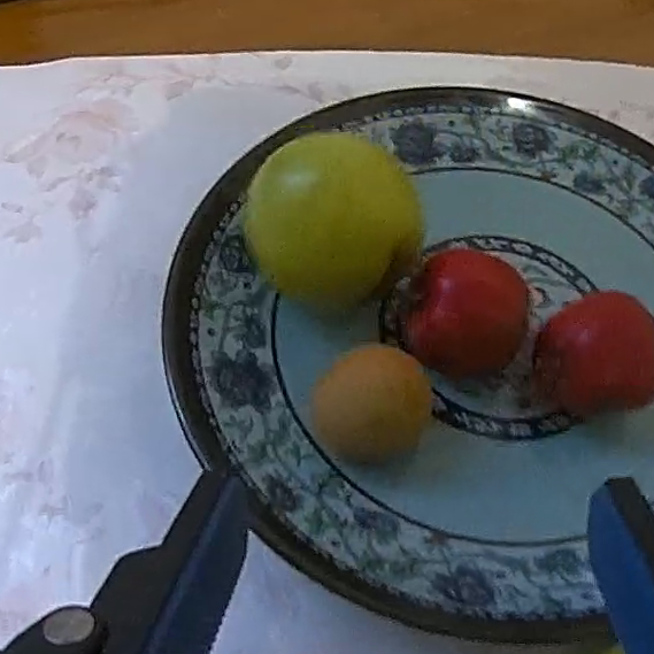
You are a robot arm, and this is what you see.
Q1. If you faced the camera, which of your ears, right or left, would be nearer to the red fruit at x=599, y=358?
A1. left

Q2. Suppose you trimmed away the right half of the picture. Would most of the big blue patterned plate at x=464, y=539 remain?
A2. no

